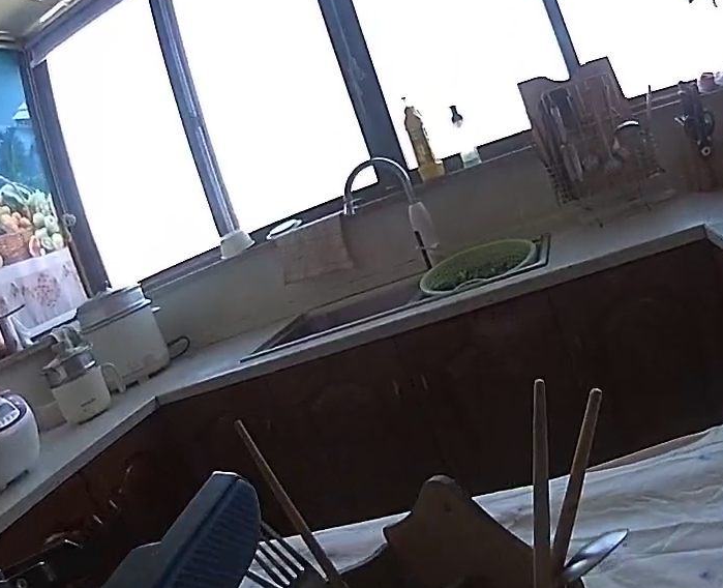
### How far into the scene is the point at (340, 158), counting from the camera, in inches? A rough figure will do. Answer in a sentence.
In this image, the depth of the point at (340, 158) is roughly 85 inches.

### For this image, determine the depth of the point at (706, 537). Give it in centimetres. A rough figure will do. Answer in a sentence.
The point at (706, 537) is at a depth of 40 centimetres.

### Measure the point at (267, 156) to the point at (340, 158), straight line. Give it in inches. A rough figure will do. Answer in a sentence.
A straight line from the point at (267, 156) to the point at (340, 158) would be 11 inches long.

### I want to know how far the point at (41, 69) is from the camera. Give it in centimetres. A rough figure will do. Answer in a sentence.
From the lens, the point at (41, 69) is about 240 centimetres away.

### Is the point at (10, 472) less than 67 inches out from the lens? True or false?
true

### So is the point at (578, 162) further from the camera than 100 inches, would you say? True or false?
false

